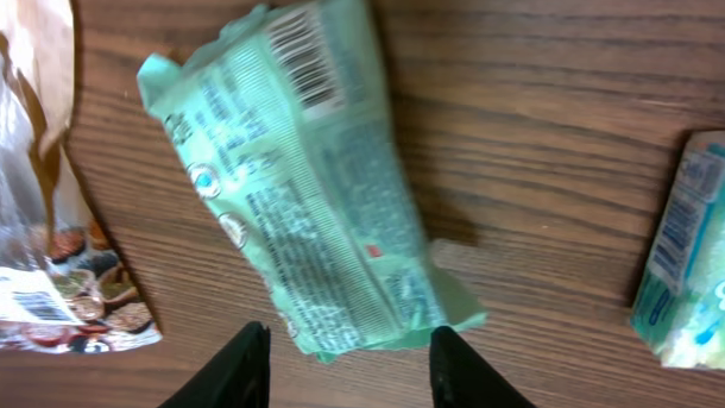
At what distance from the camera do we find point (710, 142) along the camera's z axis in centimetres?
10.8

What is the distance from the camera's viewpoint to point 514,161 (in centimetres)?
13.1

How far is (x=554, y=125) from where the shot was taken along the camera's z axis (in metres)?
0.12

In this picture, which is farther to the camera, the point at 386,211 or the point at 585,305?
the point at 585,305

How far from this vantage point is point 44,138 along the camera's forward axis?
14.3 cm

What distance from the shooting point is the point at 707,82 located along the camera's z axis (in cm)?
11.2

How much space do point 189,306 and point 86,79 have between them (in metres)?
0.11

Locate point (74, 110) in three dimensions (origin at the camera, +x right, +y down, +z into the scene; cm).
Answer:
(-11.4, -3.7, 15.0)

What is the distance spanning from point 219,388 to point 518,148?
0.369 ft

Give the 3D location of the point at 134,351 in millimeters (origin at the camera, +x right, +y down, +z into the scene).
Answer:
(-126, 82, 212)

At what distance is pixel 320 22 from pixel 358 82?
1.9 cm

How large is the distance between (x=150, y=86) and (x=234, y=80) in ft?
0.13

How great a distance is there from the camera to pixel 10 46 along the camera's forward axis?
0.13 metres

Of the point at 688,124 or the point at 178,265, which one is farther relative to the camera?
the point at 178,265

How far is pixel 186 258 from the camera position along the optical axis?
17.5 centimetres

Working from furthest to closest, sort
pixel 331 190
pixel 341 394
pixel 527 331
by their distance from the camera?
pixel 341 394 > pixel 527 331 > pixel 331 190

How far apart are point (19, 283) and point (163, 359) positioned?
82 millimetres

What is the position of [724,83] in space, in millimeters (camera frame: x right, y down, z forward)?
(105, -35, 112)

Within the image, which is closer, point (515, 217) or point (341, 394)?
point (515, 217)

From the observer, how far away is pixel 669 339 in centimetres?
12.5

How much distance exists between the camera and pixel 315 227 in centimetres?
11.9

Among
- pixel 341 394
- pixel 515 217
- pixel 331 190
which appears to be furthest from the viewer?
pixel 341 394

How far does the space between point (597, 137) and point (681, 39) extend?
0.03 metres
